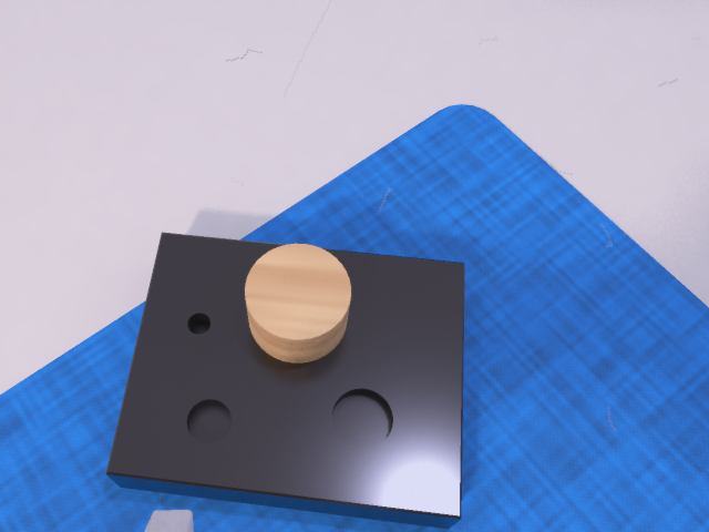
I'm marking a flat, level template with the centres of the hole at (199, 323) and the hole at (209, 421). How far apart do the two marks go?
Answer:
2.4 centimetres
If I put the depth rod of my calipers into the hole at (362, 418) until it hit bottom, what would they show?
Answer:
0.4 centimetres
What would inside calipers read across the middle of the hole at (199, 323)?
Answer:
0.6 centimetres
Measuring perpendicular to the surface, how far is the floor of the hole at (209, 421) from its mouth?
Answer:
0.4 centimetres
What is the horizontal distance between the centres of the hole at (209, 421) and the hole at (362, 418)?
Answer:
3.4 centimetres
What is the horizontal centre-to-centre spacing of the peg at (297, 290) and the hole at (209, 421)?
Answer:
3.2 centimetres
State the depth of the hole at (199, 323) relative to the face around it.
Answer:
0.5 centimetres
